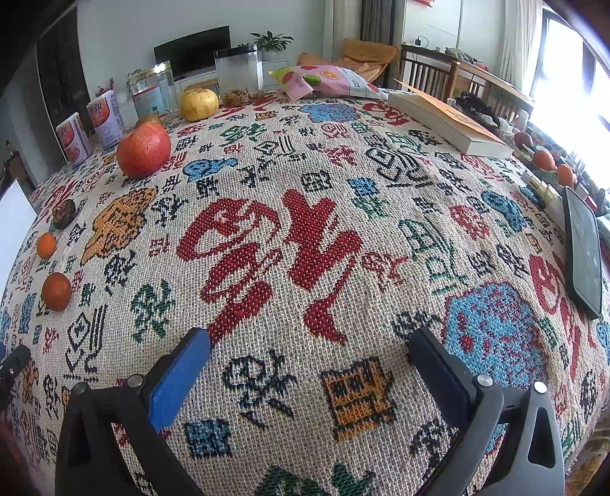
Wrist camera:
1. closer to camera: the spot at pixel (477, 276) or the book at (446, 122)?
spot at pixel (477, 276)
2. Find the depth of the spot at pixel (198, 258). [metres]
0.140
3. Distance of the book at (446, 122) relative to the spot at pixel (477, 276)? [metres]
0.248
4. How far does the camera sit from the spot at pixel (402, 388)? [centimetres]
9.4
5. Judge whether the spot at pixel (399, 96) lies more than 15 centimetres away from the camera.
Yes
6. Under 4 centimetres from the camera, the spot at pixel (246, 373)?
No
